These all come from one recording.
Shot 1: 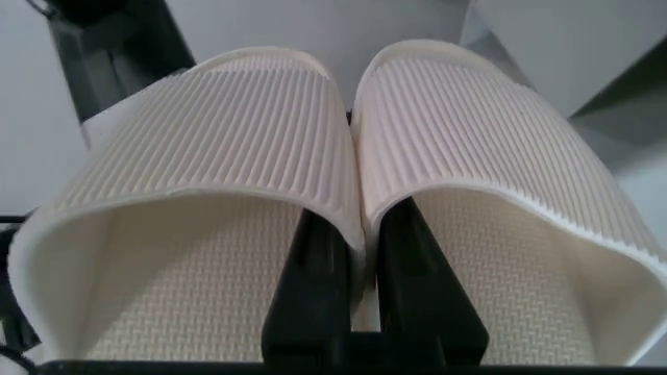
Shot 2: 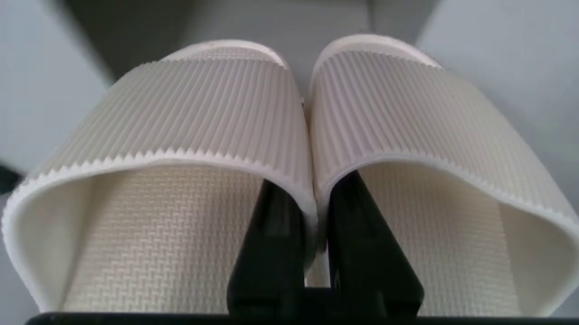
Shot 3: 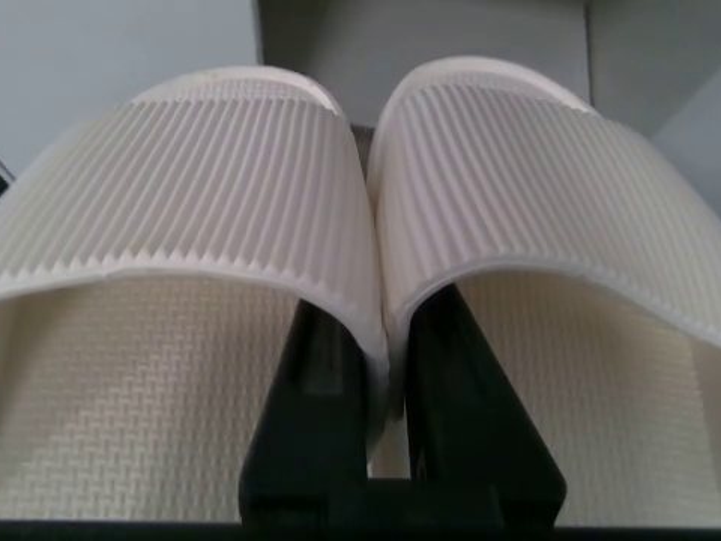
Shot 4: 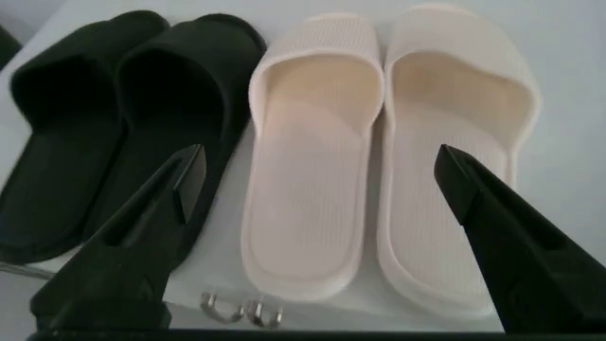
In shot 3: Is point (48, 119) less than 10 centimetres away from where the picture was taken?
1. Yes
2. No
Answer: 2. No
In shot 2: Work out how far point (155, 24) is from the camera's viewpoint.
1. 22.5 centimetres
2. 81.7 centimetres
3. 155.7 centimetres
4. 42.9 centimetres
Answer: 4. 42.9 centimetres
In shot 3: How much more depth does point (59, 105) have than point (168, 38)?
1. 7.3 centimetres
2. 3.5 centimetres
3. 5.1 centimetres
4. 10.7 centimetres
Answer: 3. 5.1 centimetres
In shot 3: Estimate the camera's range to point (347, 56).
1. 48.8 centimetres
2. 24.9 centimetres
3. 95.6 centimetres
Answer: 1. 48.8 centimetres
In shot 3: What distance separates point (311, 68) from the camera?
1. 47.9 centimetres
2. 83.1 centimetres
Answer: 1. 47.9 centimetres
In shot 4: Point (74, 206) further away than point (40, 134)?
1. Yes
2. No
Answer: 2. No
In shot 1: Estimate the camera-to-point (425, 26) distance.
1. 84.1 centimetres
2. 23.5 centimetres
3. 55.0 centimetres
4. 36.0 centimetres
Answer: 1. 84.1 centimetres
